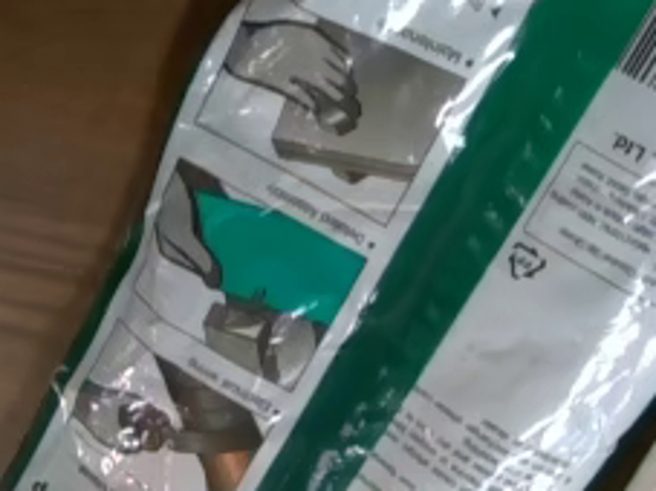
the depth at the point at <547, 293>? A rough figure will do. about 8 inches
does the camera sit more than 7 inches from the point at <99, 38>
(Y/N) Y
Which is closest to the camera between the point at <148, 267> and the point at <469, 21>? the point at <469, 21>
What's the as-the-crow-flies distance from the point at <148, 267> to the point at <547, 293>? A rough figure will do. about 4 inches
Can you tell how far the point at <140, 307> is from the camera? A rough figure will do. about 9 inches
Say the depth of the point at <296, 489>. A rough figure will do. about 9 inches
